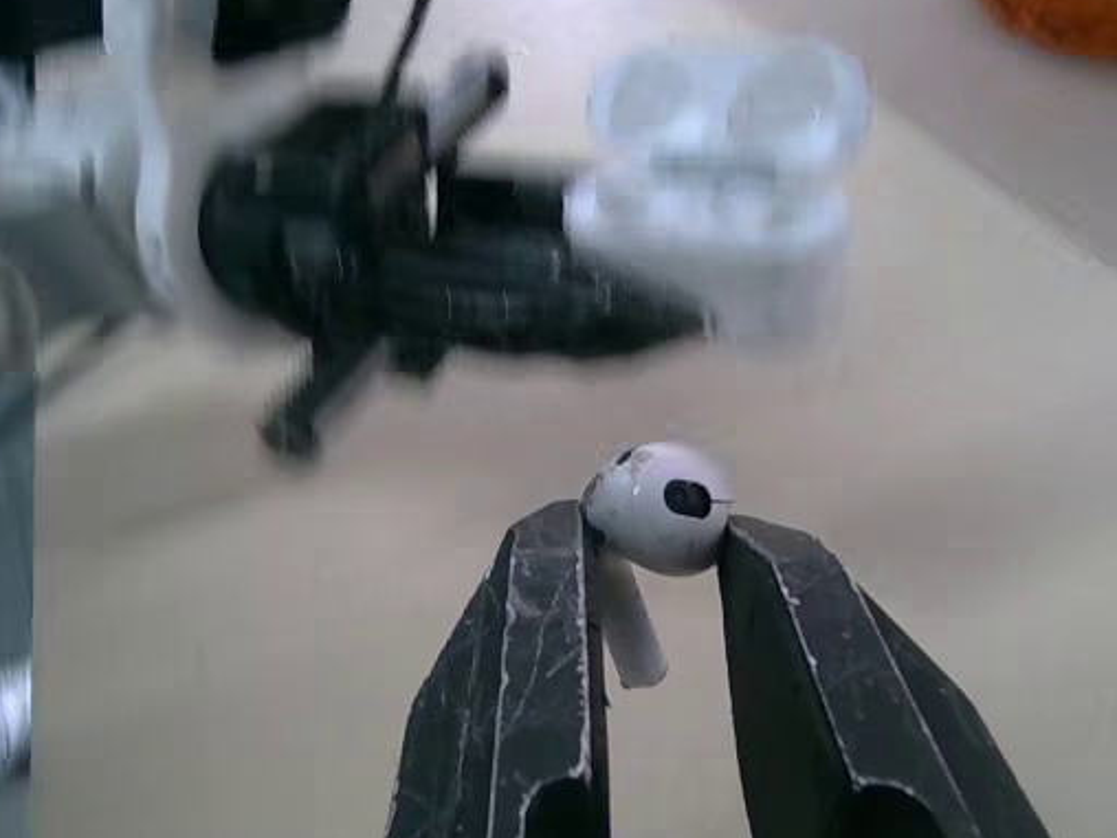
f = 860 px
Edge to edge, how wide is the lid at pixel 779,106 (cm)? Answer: Close to 2.1 centimetres.
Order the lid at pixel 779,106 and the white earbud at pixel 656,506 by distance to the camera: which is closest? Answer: The white earbud, I think.
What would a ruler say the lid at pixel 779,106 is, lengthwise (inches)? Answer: around 1.9 inches
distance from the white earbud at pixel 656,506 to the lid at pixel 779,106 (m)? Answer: About 0.086 metres.
